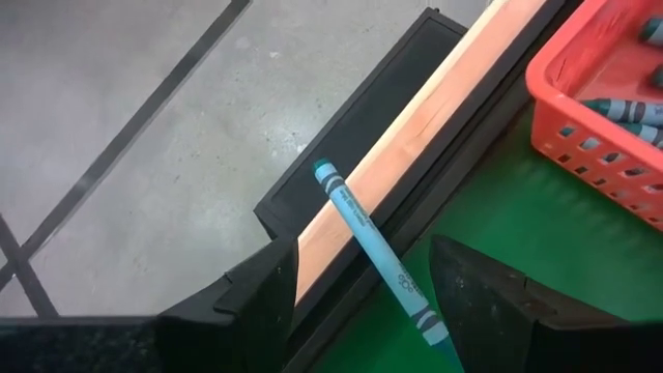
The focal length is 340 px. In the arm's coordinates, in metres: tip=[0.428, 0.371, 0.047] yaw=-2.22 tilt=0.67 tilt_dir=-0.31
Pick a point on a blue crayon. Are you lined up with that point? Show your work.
Blue crayon: pixel (373, 249)
Where the gripper would land if lowered vertically: (373, 252)
Error right in the picture ≈ 0.000 m
Error up in the picture ≈ 0.002 m
Picture right, in the arm's axes = (cos(yaw), sin(yaw)) = (cos(-2.22), sin(-2.22)) = (-0.605, -0.797)
Picture up, in the arm's axes = (-sin(yaw), cos(yaw)) = (0.797, -0.605)
Move = error right × picture right + error up × picture up = 0.000 × (-0.605, -0.797) + 0.002 × (0.797, -0.605) = (0.002, -0.001) m
New position = tip + move = (0.428, 0.371) + (0.002, -0.001) = (0.430, 0.370) m
Length of the move = √(0.002² + (-0.001)²) = 0.002 m
Lined up (within 0.02 m)? 0.002 < 0.02, so yes
